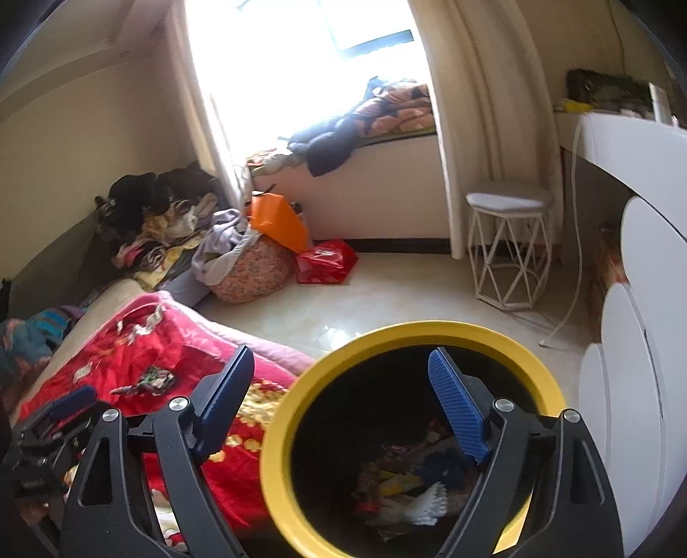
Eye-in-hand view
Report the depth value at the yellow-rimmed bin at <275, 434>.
0.21 metres
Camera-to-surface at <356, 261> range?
1.60 metres
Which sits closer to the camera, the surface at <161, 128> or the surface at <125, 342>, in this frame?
the surface at <125, 342>
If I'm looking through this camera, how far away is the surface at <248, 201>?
1.77 metres
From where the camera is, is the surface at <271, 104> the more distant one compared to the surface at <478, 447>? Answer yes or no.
yes
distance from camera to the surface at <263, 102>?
1.84 metres
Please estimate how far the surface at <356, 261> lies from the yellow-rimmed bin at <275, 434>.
1.42 metres
